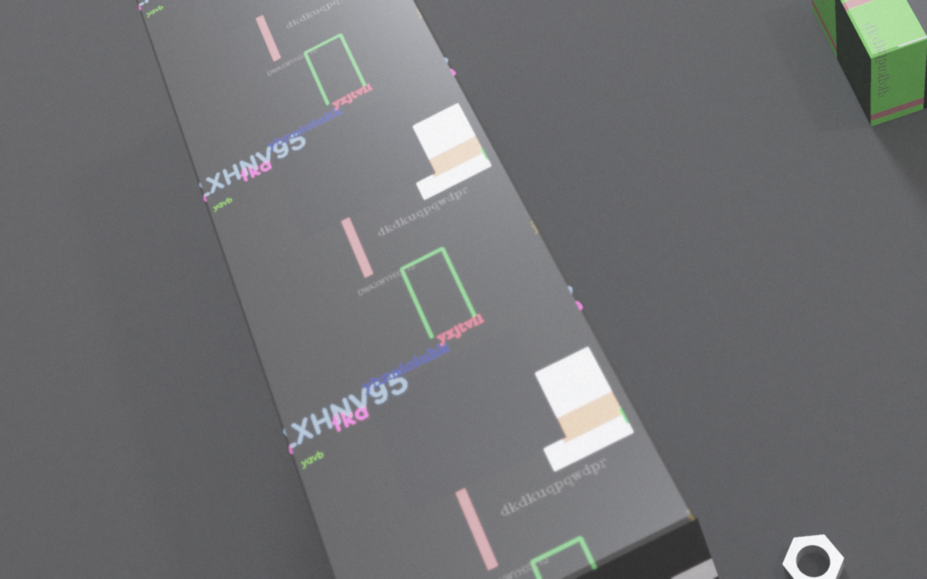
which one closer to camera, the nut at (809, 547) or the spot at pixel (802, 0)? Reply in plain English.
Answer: In this photo, of the nut at (809, 547) and the spot at pixel (802, 0), the one closer to the camera is the nut at (809, 547).
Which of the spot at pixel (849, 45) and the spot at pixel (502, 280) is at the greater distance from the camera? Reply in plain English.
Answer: Ranking the spot at pixel (849, 45) and the spot at pixel (502, 280) by depth, the farther comes out as the spot at pixel (849, 45).
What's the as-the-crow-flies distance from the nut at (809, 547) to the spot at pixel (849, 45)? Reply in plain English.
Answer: The estimated distance from the spot at pixel (849, 45) to the nut at (809, 547) is 188 mm.
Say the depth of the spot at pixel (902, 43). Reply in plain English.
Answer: The spot at pixel (902, 43) has a depth from the camera of 432 mm.
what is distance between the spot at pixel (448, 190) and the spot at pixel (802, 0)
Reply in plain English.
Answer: From the spot at pixel (448, 190) to the spot at pixel (802, 0) it is 297 mm.
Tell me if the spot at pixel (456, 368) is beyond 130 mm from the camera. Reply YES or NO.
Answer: YES
